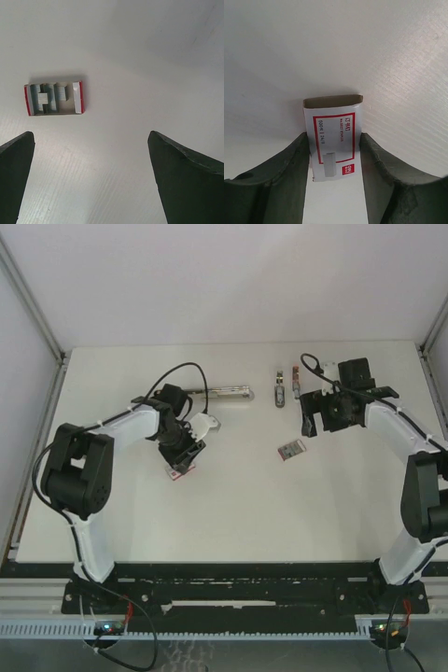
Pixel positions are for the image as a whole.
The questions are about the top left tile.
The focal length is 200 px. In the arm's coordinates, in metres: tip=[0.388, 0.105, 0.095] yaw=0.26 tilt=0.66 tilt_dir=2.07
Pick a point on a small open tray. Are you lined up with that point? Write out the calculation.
Small open tray: pixel (80, 97)
Spot straight below the gripper: (104, 108)
Offset right in the picture: about -0.026 m
Offset up in the picture: about 0.013 m
Picture right, in the arm's axes = (cos(yaw), sin(yaw)) = (cos(0.26), sin(0.26)) = (0.966, 0.257)
Picture up, in the arm's axes = (-sin(yaw), cos(yaw)) = (-0.257, 0.966)
Move = offset right * picture right + offset up * picture up = -0.026 * (0.966, 0.257) + 0.013 * (-0.257, 0.966) = (-0.028, 0.006) m
New position = tip + move = (0.388, 0.105) + (-0.028, 0.006) = (0.360, 0.111) m
Distance to move = sqrt((-0.028)^2 + 0.006^2) = 0.029 m
Lined up (within 0.02 m)? 0.029 >= 0.02, so no
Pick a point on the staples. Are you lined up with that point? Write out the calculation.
Staples: pixel (50, 99)
Spot straight below the gripper: (104, 108)
Offset right in the picture: about -0.064 m
Offset up in the picture: about 0.009 m
Picture right, in the arm's axes = (cos(yaw), sin(yaw)) = (cos(0.26), sin(0.26)) = (0.966, 0.257)
Picture up, in the arm's axes = (-sin(yaw), cos(yaw)) = (-0.257, 0.966)
Move = offset right * picture right + offset up * picture up = -0.064 * (0.966, 0.257) + 0.009 * (-0.257, 0.966) = (-0.064, -0.008) m
New position = tip + move = (0.388, 0.105) + (-0.064, -0.008) = (0.324, 0.097) m
Distance to move = sqrt((-0.064)^2 + (-0.008)^2) = 0.064 m
Lined up (within 0.02 m)? 0.064 >= 0.02, so no
